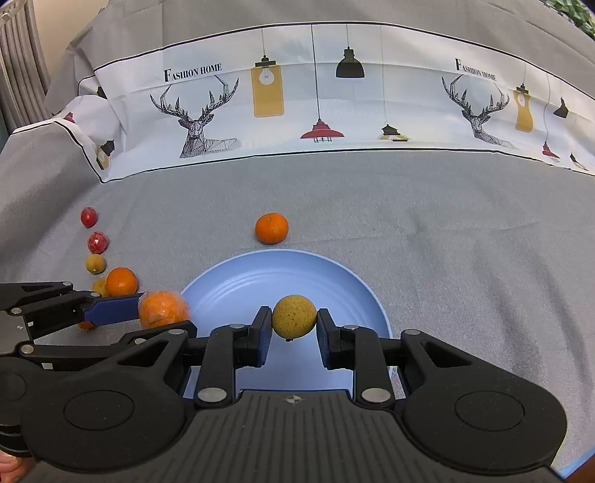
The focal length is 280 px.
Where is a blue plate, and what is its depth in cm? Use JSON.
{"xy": [230, 292], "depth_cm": 27.2}
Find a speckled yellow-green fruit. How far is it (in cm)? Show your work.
Location: (294, 314)
Opposite edges: (277, 333), (309, 300)
Span in pixels = sqrt((309 - 277)^2 + (333 - 300)^2) = 46 px
Physical span: about 2.3 cm
Distance from the camera = focal length * physical span / span in pixels = 280 * 2.3 / 46 = 14.0 cm
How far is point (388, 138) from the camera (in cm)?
47.3
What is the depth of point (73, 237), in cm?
35.9
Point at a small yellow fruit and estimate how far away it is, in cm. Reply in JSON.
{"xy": [96, 262], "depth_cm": 29.4}
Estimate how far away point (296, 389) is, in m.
0.207
